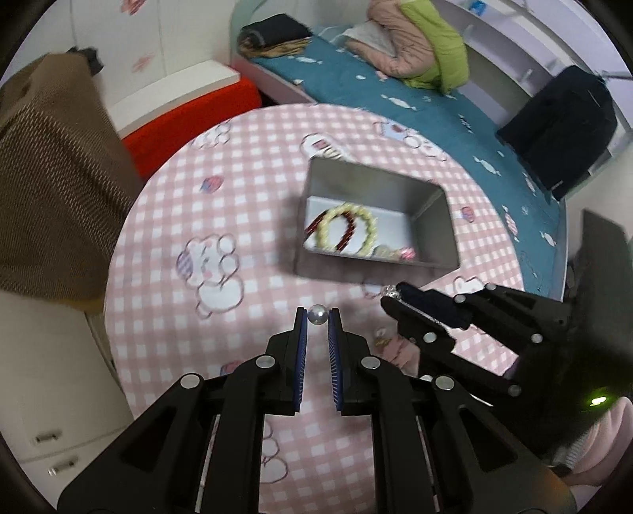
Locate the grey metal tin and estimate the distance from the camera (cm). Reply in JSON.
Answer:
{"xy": [376, 186], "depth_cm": 23.4}

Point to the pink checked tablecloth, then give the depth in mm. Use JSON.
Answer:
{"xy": [245, 205], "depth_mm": 245}

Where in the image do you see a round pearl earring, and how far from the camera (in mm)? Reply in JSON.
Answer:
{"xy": [318, 315], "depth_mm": 127}

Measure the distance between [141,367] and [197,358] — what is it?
2.45 inches

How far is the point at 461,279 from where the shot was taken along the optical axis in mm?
263

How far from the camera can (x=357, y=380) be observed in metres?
0.072

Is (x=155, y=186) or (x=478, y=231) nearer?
(x=155, y=186)

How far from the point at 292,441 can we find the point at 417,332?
148 millimetres

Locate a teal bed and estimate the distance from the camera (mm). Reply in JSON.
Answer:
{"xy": [455, 106], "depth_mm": 1038}

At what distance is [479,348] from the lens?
0.766 ft

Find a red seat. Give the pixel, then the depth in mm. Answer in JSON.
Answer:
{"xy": [190, 114], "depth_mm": 784}

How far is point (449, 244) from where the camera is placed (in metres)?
0.207

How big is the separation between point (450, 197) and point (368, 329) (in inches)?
9.17

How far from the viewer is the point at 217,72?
808 mm

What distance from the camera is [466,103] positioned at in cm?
111.6

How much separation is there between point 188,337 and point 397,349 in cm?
19.5

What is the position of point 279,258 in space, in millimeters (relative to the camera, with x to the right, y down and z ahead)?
(-36, 4, 231)

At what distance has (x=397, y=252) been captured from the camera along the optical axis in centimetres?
25.3

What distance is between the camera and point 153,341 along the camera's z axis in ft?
0.577

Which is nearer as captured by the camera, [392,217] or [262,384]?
[262,384]

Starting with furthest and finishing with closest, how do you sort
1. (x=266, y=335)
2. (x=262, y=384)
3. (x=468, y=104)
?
(x=468, y=104), (x=266, y=335), (x=262, y=384)

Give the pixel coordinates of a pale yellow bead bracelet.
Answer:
(372, 231)

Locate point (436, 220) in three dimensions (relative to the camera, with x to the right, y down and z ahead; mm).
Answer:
(126, -36, 231)
